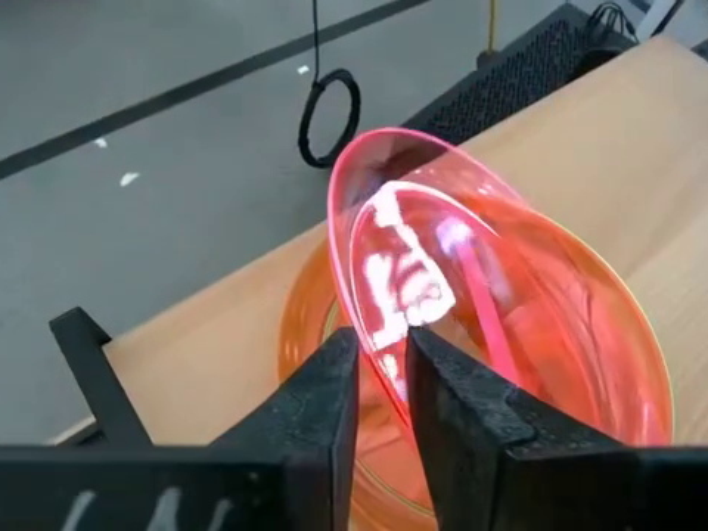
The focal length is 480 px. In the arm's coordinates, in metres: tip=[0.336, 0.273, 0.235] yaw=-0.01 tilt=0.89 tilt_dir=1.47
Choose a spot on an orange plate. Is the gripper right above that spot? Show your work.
Orange plate: at (307, 319)
Where the gripper would land: (346, 432)
Gap right in the image ≈ -0.016 m
Gap up in the image ≈ 0.040 m
Image right, in the arm's axes = (cos(yaw), sin(yaw)) = (cos(-0.01), sin(-0.01)) = (1.000, -0.010)
Image up, in the arm's axes = (-sin(yaw), cos(yaw)) = (0.010, 1.000)
Move = gap right · image right + gap up · image up = -0.016 · (1.000, -0.010) + 0.040 · (0.010, 1.000) = (-0.016, 0.040) m
Goal = tip + move = (0.336, 0.273) + (-0.016, 0.040) = (0.320, 0.313) m
Distance to move = √((-0.016)² + 0.040²) = 0.043 m
Lined up (within 0.02 m)? 0.043 ≥ 0.02, so no
